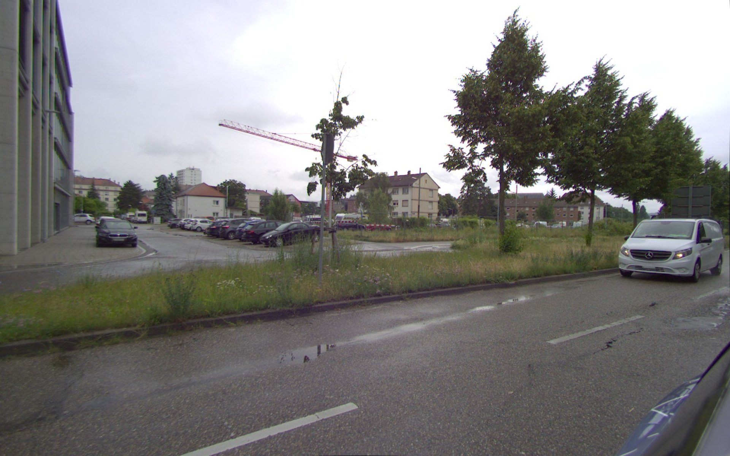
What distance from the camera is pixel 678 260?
1070 centimetres

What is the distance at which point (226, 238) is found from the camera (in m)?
31.2

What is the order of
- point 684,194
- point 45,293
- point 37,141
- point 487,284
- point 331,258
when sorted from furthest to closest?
point 684,194 > point 37,141 > point 331,258 > point 487,284 > point 45,293

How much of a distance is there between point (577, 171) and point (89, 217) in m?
72.8

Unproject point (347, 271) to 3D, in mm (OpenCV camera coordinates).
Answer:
(-267, 1009, 8203)

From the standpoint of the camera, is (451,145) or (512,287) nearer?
(512,287)

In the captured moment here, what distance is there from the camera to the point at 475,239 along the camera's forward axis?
69.3 ft

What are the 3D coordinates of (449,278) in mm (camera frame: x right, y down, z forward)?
(2054, 1220, 8661)

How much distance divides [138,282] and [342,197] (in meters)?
5.37

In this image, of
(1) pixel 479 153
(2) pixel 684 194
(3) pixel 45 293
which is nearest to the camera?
(3) pixel 45 293

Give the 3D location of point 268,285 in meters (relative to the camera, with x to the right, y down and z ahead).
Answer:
(-1.77, 1.16, 7.35)

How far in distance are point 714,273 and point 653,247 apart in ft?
12.4

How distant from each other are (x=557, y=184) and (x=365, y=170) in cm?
1924

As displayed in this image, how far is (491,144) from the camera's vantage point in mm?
17038

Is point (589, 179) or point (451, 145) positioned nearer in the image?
point (451, 145)

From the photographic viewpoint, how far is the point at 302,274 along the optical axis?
8274 millimetres

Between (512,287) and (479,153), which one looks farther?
(479,153)

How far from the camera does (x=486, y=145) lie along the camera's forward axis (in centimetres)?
1698

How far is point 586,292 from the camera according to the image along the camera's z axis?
8.75 meters

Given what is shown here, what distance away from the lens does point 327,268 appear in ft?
28.7

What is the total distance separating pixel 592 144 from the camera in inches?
852

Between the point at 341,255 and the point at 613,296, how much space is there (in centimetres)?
648

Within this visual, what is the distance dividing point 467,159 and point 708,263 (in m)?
8.74
